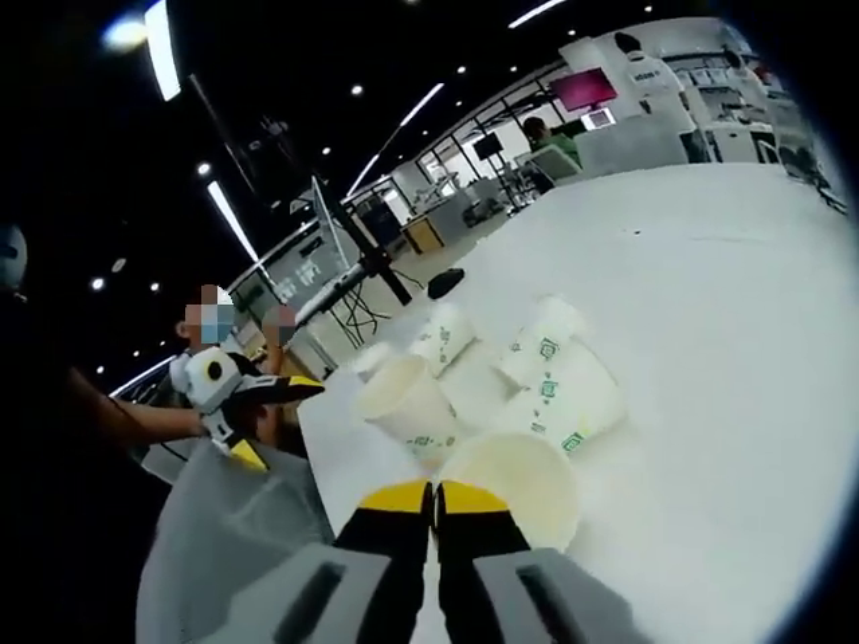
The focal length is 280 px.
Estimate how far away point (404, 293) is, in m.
0.821
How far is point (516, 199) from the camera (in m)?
4.279
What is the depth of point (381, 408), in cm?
24.1
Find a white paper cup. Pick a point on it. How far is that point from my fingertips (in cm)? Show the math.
Where the fingertips would meet: at (454, 461), depth ≈ 12.8 cm
White paper cup: at (404, 401), depth ≈ 20.5 cm
Forward = object depth - fingertip depth = 20.5 - 12.8 = 7.7 cm
Right of the fingertips ≈ -3.1 cm
Down from the fingertips ≈ -1.4 cm
Total distance = sqrt(forward^2 + right^2 + down^2) = sqrt(7.7^2 + (-3.1)^2 + (-1.4)^2) = 8.4 cm
